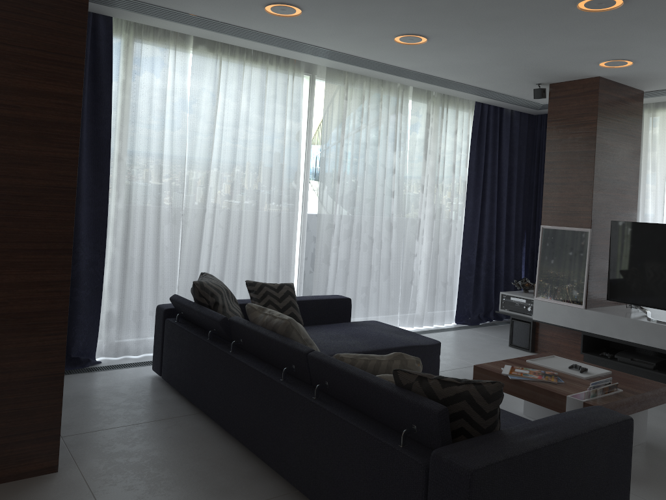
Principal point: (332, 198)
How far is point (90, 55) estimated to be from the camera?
4.20 meters

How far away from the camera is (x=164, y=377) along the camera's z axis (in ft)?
12.7

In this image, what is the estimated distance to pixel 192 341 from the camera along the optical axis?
352 cm

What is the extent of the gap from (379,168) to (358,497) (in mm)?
3967

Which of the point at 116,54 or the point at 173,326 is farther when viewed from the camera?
the point at 116,54

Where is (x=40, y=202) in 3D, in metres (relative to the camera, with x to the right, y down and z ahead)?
(-1.28, 0.02, 2.52)

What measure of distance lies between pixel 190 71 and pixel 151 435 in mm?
2905

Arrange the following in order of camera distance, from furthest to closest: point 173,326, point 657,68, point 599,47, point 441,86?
point 441,86 → point 657,68 → point 599,47 → point 173,326

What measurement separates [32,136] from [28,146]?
47 mm

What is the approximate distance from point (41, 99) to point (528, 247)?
6.07 meters

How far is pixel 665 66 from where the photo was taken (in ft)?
15.1

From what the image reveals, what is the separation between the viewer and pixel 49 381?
2.57 meters

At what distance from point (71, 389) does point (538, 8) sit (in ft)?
12.4

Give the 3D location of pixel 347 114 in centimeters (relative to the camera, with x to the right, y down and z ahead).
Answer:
(14, -81, 556)

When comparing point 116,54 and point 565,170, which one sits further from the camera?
point 565,170

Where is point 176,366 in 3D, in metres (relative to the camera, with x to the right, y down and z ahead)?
(-1.01, 1.08, 3.70)

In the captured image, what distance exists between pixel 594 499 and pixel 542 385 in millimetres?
1068

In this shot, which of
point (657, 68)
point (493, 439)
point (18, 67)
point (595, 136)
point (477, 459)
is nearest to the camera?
point (477, 459)

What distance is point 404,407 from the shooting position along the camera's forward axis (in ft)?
6.88

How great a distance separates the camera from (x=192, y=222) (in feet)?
15.6

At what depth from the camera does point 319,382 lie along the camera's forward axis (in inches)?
101

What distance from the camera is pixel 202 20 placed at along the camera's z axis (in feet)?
13.6

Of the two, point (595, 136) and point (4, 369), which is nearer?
point (4, 369)
